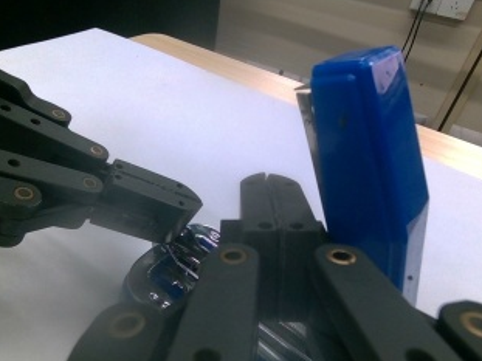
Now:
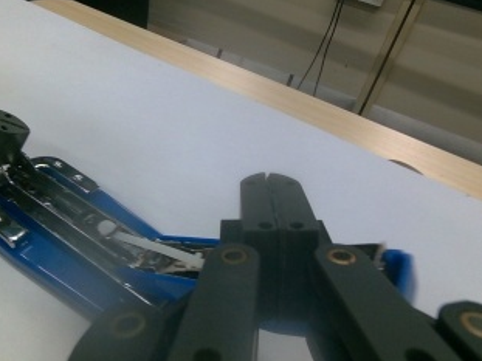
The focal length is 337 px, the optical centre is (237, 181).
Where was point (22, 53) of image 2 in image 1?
[137, 95]
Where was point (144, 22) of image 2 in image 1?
[214, 45]
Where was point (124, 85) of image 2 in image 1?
[244, 128]
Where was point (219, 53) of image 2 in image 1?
[280, 73]
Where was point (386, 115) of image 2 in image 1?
[468, 136]
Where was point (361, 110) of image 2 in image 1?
[440, 128]
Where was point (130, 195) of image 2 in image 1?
hidden
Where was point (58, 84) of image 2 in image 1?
[178, 129]
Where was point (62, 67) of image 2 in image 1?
[178, 109]
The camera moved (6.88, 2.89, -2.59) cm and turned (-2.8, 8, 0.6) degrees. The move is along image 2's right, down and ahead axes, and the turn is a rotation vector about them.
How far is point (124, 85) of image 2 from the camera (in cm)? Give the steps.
Match in image 1: (244, 128)
Lens distortion: small
Corrected for the turn = (244, 128) rotated by (2.8, -8, -0.6) degrees = (196, 111)
Shift in x = 196 - 124 = 72 px
Pixels from centre = 196 - 237 = -41 px
Depth = (focal length * move right - pixels from centre * move ahead) / shift = (337 * 6.88 - (-41) * (-2.59)) / 72 = (2318.56 - 106.19) / 72 = 2212.37 / 72 = 30.7 cm
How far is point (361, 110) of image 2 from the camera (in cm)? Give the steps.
Match in image 1: (440, 128)
Lens distortion: small
Corrected for the turn = (440, 128) rotated by (2.8, -8, -0.6) degrees = (381, 113)
Shift in x = 381 - 361 = 20 px
Pixels from centre = 381 - 237 = 144 px
Depth = (focal length * move right - pixels from centre * move ahead) / shift = (337 * 6.88 - 144 * (-2.59)) / 20 = (2318.56 - (-372.96)) / 20 = 2691.52 / 20 = 134.6 cm
